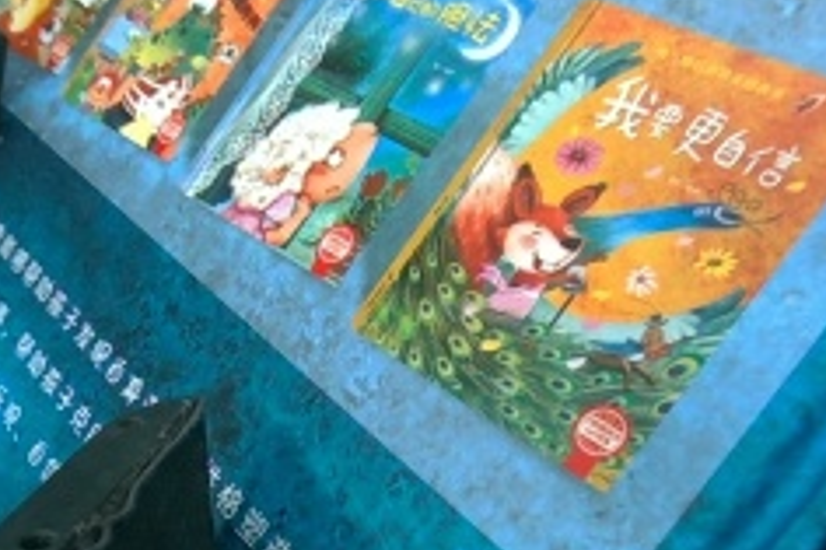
the book @ (663,159) width (real):
0.043 meters
lens-to-book @ (663,159) distance:
0.076 meters
